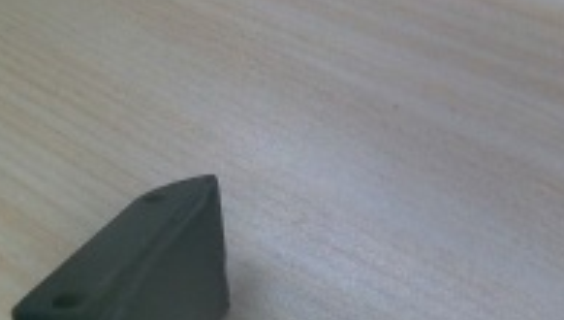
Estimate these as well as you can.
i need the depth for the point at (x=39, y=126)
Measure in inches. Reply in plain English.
From the lens, the point at (x=39, y=126) is about 5.2 inches away.
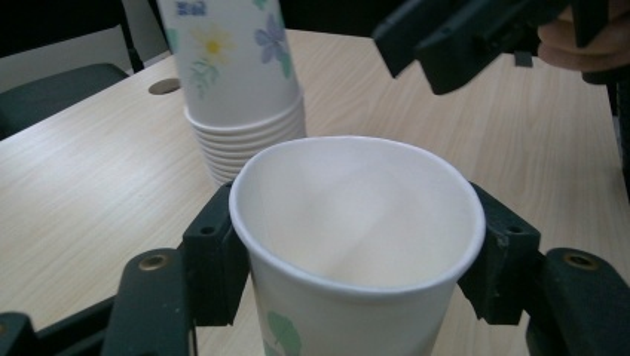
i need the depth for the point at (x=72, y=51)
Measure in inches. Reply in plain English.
From the lens, the point at (x=72, y=51) is about 53.3 inches away.
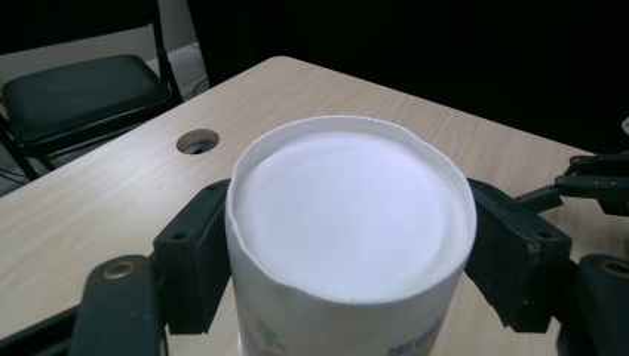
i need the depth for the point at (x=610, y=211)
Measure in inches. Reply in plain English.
From the lens, the point at (x=610, y=211) is about 10.3 inches away.
